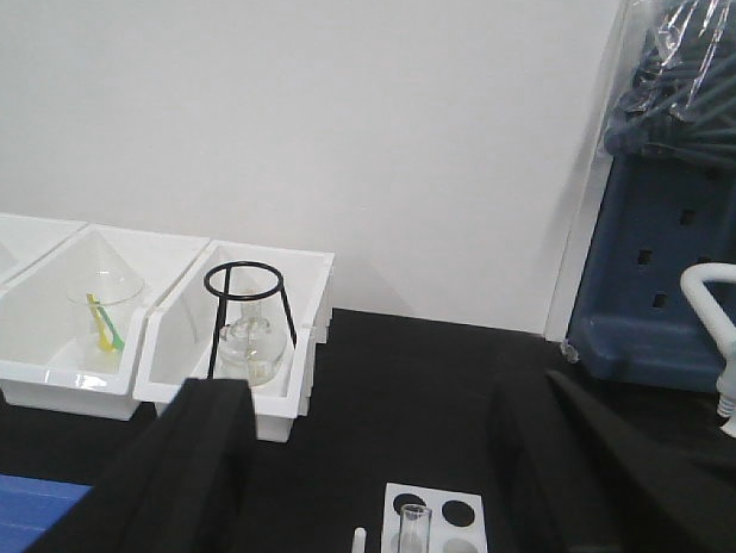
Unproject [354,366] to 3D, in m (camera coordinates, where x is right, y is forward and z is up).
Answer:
(-0.017, 0.710, -0.108)

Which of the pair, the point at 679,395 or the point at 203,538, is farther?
the point at 679,395

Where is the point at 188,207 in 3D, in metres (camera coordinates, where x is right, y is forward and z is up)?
(-0.238, 0.782, 0.091)

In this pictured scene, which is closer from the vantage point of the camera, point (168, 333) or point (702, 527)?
point (702, 527)

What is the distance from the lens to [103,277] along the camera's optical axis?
728 mm

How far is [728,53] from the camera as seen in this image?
0.561 metres

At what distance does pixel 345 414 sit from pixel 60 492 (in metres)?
0.271

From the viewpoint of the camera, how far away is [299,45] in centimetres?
67.7

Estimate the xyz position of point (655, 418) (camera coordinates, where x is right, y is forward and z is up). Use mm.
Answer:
(320, 665, -158)

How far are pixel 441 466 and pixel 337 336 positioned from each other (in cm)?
24.0

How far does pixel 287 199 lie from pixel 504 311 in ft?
1.074

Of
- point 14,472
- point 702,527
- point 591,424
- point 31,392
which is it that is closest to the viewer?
point 702,527

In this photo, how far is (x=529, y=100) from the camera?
0.678 m

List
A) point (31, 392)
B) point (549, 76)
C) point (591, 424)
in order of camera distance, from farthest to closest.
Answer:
point (549, 76) > point (31, 392) > point (591, 424)

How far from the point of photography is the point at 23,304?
606mm

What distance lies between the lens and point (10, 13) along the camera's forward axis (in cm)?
69.5

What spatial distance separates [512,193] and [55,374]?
0.537 m

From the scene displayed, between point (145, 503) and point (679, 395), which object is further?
point (679, 395)

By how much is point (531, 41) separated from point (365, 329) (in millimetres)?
403

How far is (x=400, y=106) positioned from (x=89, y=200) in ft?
1.423

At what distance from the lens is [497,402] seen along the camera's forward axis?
109 millimetres

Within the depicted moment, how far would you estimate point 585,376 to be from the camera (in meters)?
0.725

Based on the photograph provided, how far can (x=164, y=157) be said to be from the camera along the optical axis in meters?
0.754
